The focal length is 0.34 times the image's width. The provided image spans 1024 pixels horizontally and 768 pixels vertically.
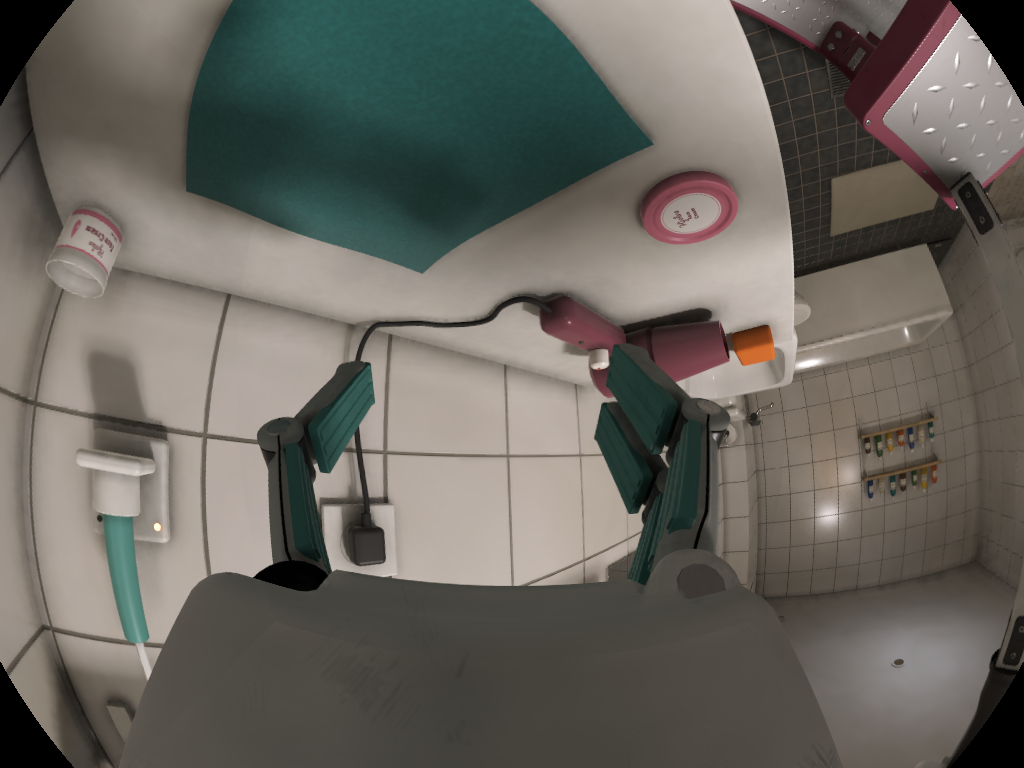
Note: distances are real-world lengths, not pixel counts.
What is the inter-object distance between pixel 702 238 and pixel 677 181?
0.066 metres

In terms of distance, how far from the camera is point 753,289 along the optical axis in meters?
0.301

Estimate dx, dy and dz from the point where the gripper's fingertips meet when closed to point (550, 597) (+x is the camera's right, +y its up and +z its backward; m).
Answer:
(0.014, -0.022, 0.090)

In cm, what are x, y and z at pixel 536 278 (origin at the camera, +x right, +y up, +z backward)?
(2.1, 9.2, -29.7)

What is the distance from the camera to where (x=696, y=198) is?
17.9cm

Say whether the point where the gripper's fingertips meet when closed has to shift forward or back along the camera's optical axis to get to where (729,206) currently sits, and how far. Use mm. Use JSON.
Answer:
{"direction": "forward", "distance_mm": 51}

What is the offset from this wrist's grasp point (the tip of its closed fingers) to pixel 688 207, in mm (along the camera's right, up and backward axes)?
(124, 121, -58)

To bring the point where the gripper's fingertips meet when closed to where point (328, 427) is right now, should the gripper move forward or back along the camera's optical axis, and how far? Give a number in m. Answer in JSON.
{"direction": "back", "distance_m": 0.035}

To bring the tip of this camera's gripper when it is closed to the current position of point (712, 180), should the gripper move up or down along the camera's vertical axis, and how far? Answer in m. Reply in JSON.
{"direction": "up", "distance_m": 0.127}

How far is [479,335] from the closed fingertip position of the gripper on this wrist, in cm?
30.2

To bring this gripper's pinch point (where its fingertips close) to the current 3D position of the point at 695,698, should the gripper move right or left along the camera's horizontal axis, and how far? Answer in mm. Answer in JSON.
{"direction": "right", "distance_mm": 28}

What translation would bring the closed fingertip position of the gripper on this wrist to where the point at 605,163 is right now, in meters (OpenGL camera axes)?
(0.060, 0.127, -0.032)

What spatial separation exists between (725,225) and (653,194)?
0.066m

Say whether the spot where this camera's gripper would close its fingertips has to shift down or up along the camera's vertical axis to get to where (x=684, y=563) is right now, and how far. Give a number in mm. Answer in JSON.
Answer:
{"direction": "down", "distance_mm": 20}

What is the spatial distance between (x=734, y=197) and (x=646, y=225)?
2.56 inches

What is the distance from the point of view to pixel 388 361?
40.1 centimetres

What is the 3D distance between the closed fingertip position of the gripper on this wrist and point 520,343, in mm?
331

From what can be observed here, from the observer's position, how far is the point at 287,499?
6.3cm

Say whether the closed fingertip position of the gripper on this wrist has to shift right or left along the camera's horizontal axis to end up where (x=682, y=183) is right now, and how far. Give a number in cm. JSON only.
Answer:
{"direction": "right", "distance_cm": 11.0}

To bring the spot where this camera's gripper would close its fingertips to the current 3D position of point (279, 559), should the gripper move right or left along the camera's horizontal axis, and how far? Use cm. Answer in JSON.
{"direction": "left", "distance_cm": 3.7}
